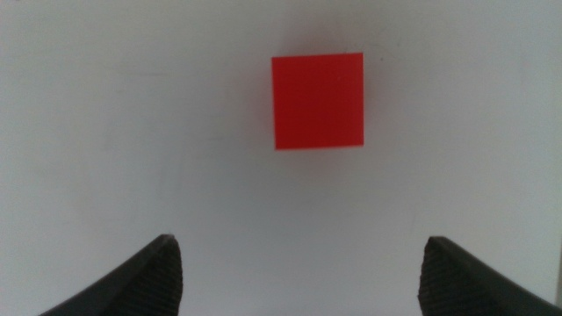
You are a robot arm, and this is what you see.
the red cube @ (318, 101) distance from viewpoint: 21 centimeters
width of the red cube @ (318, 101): 5 centimeters
